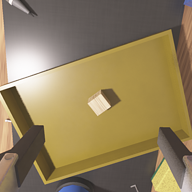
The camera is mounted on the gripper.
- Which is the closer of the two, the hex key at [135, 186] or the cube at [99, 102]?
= cube
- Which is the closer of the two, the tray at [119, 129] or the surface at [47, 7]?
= surface at [47, 7]
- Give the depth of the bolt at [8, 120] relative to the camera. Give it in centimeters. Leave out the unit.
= 37.0
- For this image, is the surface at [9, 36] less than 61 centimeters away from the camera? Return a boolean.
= true
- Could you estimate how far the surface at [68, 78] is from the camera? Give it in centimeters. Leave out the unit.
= 34.6
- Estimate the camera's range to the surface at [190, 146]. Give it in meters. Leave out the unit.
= 0.391
